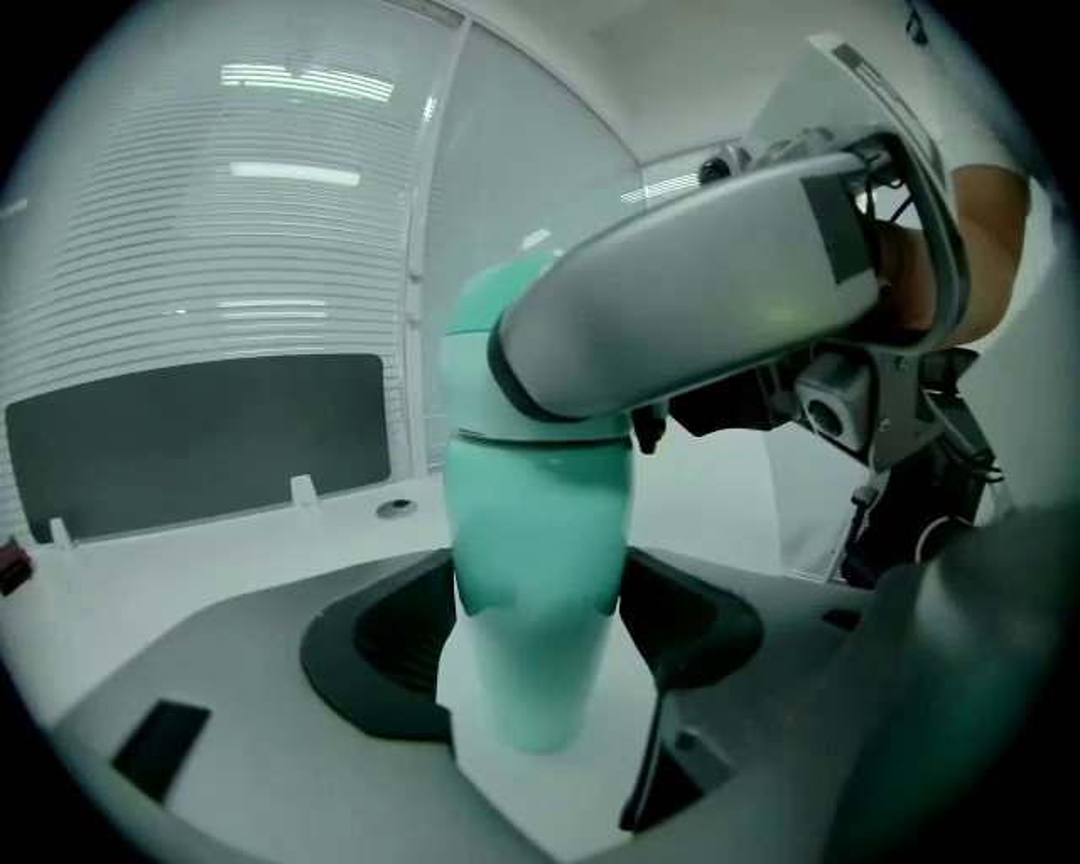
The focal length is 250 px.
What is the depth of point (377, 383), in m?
0.412
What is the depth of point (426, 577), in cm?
6.3
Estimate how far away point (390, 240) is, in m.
0.408
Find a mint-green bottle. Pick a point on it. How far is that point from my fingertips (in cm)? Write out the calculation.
Where the fingertips would meet: at (555, 547), depth ~ 11.0 cm
Mint-green bottle: at (537, 496), depth ~ 5.6 cm
Ahead = object depth - fingertip depth = 5.6 - 11.0 = -5.4 cm
Right of the fingertips ~ -0.8 cm
Down from the fingertips ~ -3.8 cm
Straight-line distance = sqrt(ahead**2 + right**2 + down**2) = sqrt((-5.4)**2 + (-0.8)**2 + (-3.8)**2) = 6.7 cm
